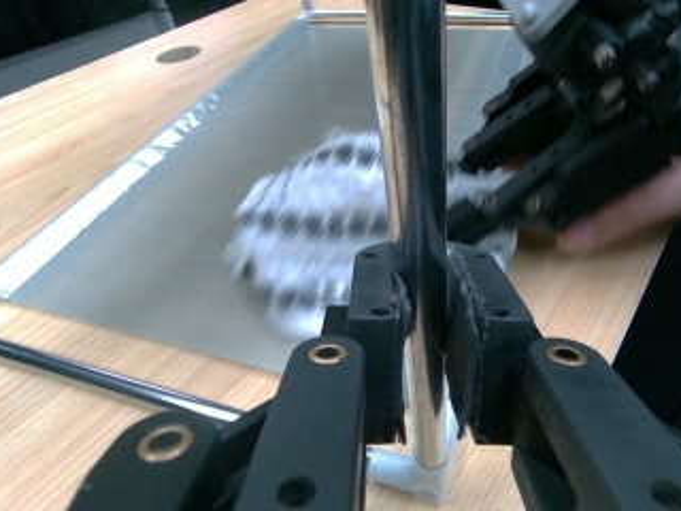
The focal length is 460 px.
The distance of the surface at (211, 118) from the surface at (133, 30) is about 155.0 cm.
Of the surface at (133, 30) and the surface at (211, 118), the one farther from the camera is the surface at (133, 30).
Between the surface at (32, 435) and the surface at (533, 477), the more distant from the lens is the surface at (32, 435).
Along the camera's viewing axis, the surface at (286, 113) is 39.3 cm out.
